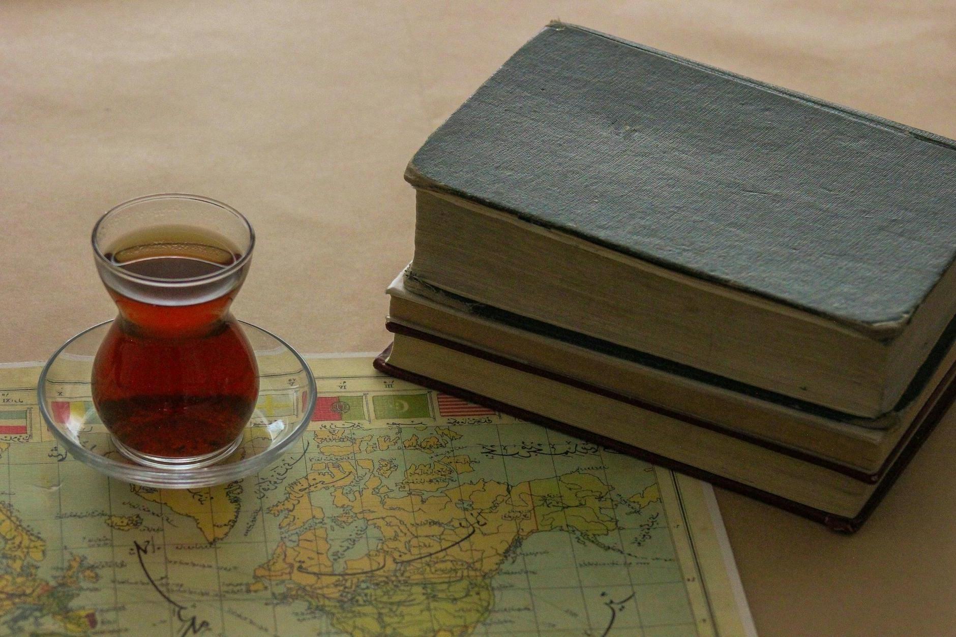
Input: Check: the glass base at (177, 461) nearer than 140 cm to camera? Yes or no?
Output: Yes.
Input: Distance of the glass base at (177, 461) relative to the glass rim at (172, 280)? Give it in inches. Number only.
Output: 3.2
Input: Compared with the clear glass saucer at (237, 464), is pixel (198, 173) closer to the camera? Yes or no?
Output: No.
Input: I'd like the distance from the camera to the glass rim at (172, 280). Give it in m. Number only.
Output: 0.590
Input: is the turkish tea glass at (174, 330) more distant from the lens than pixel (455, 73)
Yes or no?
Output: No.
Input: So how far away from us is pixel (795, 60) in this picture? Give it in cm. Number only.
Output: 92.9
